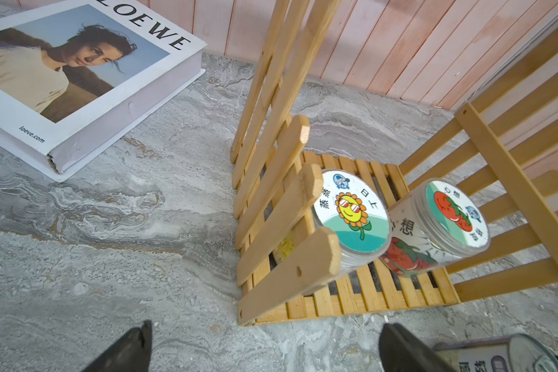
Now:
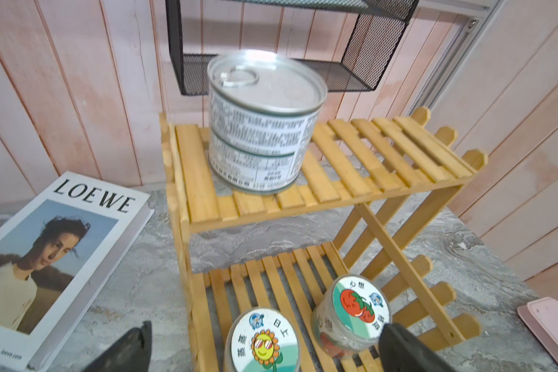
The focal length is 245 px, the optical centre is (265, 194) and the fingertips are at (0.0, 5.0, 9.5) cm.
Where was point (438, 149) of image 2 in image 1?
out of view
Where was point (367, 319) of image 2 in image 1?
[463, 227]
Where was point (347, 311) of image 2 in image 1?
[441, 212]
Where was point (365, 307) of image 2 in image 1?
[461, 216]
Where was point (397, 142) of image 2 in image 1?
out of view
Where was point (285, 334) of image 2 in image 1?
[374, 206]
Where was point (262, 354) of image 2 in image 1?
[348, 214]
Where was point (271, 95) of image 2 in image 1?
out of view
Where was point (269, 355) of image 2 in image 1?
[356, 218]
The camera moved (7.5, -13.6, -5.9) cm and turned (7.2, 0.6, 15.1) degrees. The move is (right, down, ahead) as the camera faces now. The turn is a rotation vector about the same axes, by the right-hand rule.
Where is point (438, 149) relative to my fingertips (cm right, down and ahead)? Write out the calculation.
Same point in image 1: out of view, so can't triangulate
Estimated depth ≈ 25.9 cm
Right of the camera ≈ 18.4 cm
Down from the camera ≈ -4.5 cm
Offset = (right, down, depth) - fingertips = (18.4, -4.5, 25.9) - (0.0, 5.0, 9.5) = (18.4, -9.5, 16.4) cm
Would the fingertips close on that exact spot? no
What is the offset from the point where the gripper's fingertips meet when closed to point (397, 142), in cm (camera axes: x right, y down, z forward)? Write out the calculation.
Same point in image 1: out of view, so can't triangulate
Estimated depth ≈ 25.6 cm
Right of the camera ≈ 13.8 cm
Down from the camera ≈ -5.2 cm
Offset = (right, down, depth) - fingertips = (13.8, -5.2, 25.6) - (0.0, 5.0, 9.5) = (13.8, -10.2, 16.1) cm
Would the fingertips close on that exact spot? no
